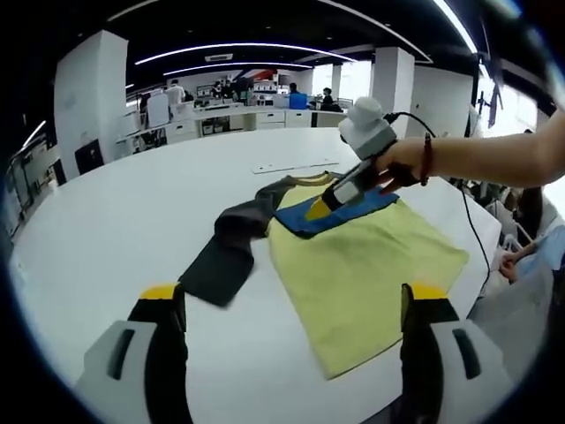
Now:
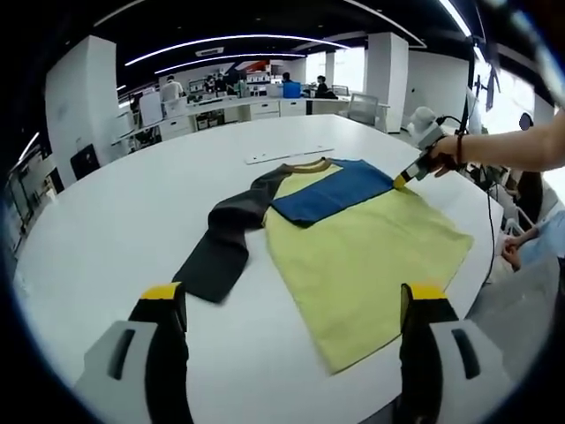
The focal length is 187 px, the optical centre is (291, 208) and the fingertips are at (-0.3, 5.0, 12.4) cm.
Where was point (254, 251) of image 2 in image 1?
[259, 259]
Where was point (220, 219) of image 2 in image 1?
[226, 226]
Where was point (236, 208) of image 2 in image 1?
[241, 216]
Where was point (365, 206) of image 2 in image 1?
[365, 220]
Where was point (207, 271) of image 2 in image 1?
[212, 276]
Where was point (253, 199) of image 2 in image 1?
[258, 208]
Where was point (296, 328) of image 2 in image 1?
[295, 333]
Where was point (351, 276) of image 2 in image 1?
[350, 287]
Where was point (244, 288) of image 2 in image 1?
[248, 293]
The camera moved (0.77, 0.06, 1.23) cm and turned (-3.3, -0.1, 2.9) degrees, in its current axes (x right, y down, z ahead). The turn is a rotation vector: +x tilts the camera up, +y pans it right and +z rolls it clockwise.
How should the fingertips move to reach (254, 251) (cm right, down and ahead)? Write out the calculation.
Same point in image 1: (259, 259)
Lens distortion: small
Corrected for the turn = (259, 259) rotated by (3.3, 0.1, -2.9) degrees = (262, 249)
Parallax in x = 262 - 254 = 8 px, too small to triangulate
Estimated depth: about 27.0 cm
Right of the camera: about -5.4 cm
Down from the camera: about 6.4 cm
Offset = (right, down, depth) - fingertips = (-5.4, 6.4, 27.0) - (-0.3, 5.0, 12.4) = (-5.1, 1.4, 14.6) cm
Between the fingers? no
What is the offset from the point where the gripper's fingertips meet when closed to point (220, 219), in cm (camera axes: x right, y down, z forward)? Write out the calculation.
Same point in image 1: (226, 226)
Lens distortion: small
Corrected for the turn = (226, 226) rotated by (3.3, 0.1, -2.9) degrees = (227, 218)
Parallax in x = 227 - 220 = 7 px, too small to triangulate
Estimated depth: about 29.0 cm
Right of the camera: about -11.6 cm
Down from the camera: about 1.9 cm
Offset = (right, down, depth) - fingertips = (-11.6, 1.9, 29.0) - (-0.3, 5.0, 12.4) = (-11.3, -3.1, 16.6) cm
Between the fingers? no
